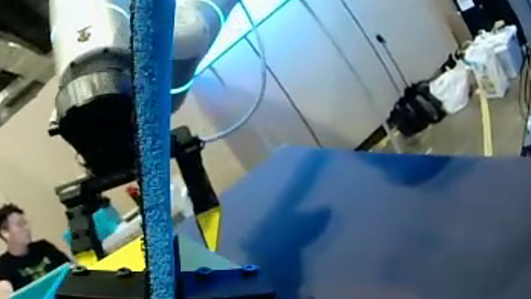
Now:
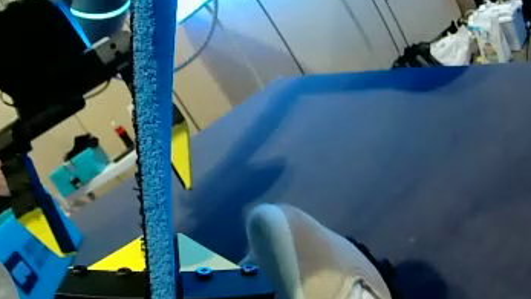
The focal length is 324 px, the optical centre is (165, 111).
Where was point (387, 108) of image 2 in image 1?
[376, 205]
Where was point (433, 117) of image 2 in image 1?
[412, 221]
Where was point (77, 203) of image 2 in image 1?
hidden
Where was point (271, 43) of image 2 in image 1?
[274, 99]
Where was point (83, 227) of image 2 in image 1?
hidden
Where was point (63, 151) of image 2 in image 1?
hidden
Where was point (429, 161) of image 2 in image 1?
[400, 268]
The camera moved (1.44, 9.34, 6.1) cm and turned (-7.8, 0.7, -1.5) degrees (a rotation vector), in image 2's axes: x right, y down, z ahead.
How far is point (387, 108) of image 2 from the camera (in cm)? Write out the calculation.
In image 1: (376, 205)
Lens distortion: too large to triangulate
Estimated depth ~ 34.1 cm
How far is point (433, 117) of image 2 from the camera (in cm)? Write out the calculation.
In image 1: (412, 221)
Lens distortion: too large to triangulate
Estimated depth ~ 25.1 cm
